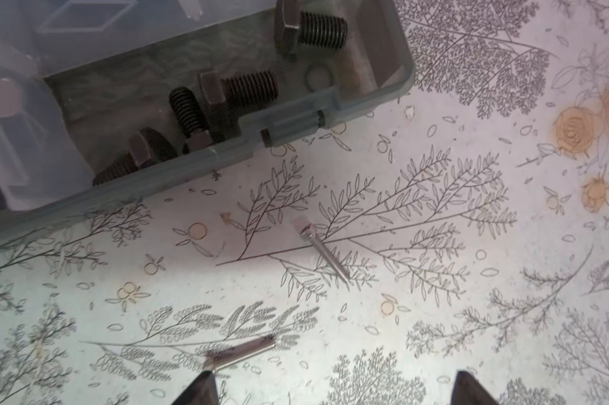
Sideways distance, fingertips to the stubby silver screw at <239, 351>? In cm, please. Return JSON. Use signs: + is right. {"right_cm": -5.0}
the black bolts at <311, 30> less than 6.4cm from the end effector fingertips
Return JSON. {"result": false}
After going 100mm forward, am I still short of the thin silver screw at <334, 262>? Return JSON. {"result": false}
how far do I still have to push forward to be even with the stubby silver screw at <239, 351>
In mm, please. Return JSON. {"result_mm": 52}
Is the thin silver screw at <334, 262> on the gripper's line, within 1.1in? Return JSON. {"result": true}
